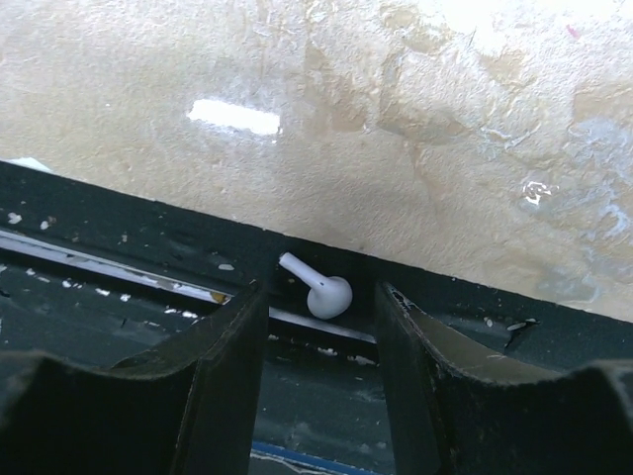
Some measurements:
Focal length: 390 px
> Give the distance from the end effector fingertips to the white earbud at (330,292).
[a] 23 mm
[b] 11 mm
[b] 11 mm
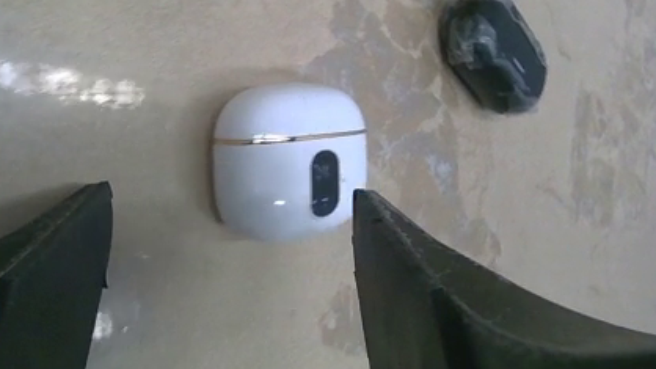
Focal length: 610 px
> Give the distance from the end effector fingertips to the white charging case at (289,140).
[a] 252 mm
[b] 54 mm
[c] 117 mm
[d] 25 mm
[d] 25 mm
